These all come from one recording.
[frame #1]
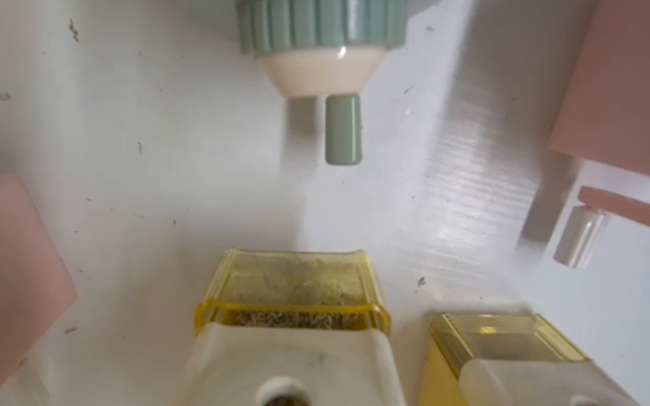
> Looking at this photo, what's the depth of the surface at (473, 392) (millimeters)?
Roughly 128 millimetres.
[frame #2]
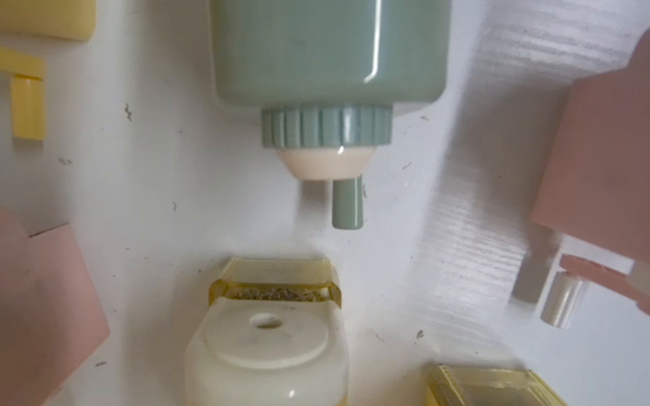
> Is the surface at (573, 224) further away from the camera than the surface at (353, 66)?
Yes.
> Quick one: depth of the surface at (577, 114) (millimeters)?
Roughly 153 millimetres.
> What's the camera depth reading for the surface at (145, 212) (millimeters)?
Roughly 166 millimetres.
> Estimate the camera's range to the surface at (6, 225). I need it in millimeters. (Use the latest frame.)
Roughly 126 millimetres.
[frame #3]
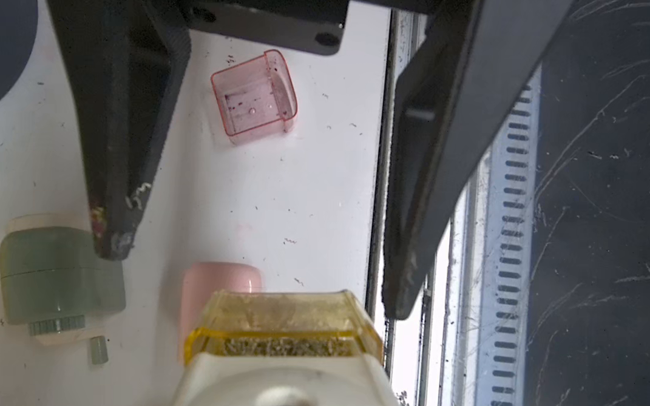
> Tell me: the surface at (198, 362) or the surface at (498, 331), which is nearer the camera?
The surface at (198, 362).
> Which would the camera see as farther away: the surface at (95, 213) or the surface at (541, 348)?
The surface at (541, 348).
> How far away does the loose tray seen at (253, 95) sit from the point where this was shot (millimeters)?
Roughly 360 millimetres.
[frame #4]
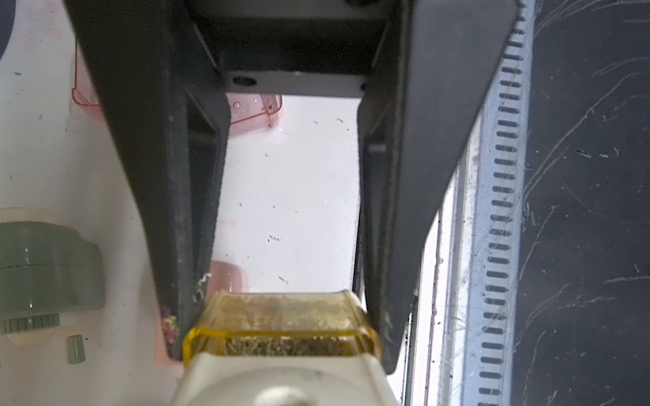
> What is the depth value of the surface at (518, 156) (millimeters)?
Roughly 365 millimetres.
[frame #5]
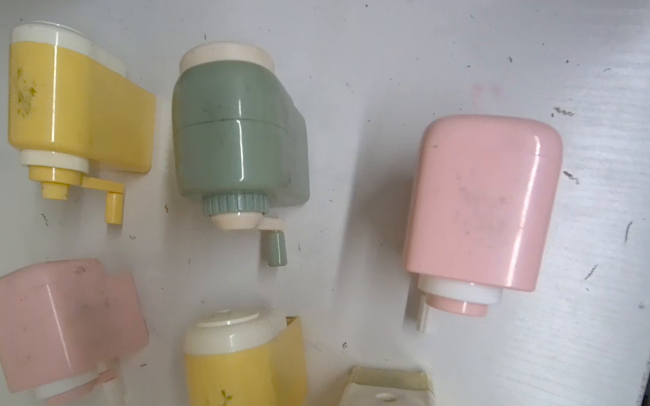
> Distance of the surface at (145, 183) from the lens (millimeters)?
Roughly 282 millimetres.
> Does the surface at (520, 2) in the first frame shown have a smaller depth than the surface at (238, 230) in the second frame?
Yes.
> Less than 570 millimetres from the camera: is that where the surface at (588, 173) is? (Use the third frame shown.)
Yes.
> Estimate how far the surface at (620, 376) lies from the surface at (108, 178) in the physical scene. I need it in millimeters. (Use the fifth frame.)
Roughly 337 millimetres.
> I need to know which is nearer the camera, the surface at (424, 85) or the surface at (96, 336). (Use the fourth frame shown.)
The surface at (424, 85).
